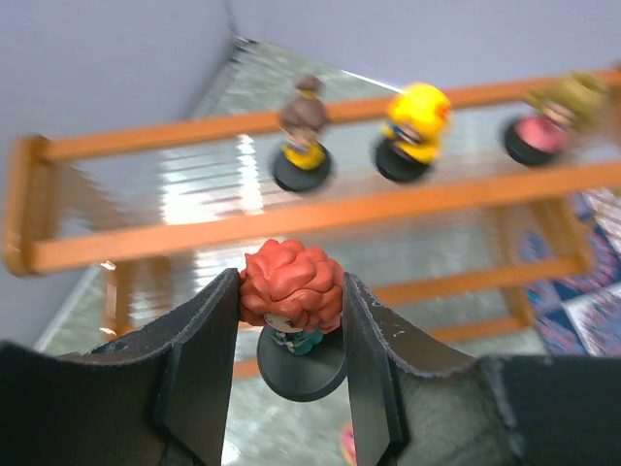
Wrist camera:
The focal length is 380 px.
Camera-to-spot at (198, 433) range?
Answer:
Roughly 3.5 inches.
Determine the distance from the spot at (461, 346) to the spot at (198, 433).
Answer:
Roughly 19.7 inches.
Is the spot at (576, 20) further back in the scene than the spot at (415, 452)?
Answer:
Yep.
